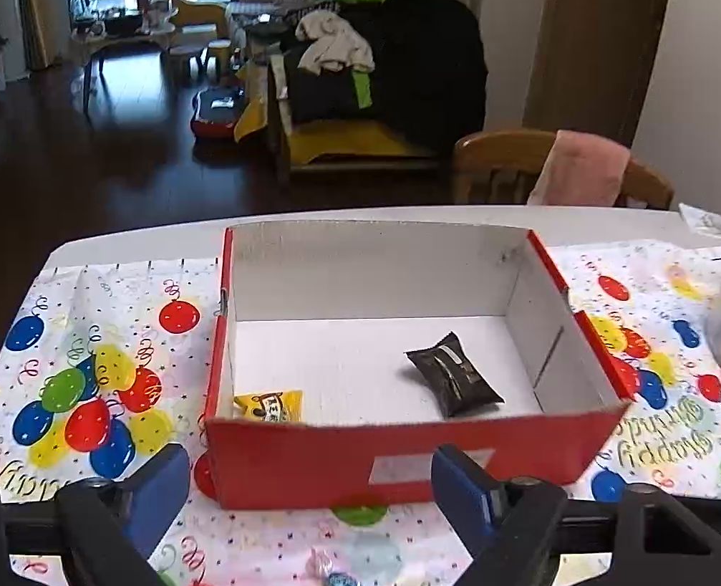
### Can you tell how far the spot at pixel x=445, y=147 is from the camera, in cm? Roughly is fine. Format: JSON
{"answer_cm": 216}

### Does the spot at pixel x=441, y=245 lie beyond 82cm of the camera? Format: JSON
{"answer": false}

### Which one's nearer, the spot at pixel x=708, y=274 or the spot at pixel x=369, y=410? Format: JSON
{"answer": "spot at pixel x=369, y=410"}

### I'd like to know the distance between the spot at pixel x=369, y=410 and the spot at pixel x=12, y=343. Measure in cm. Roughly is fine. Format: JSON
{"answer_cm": 36}

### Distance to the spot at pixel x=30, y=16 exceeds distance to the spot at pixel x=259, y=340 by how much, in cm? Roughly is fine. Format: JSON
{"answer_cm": 300}

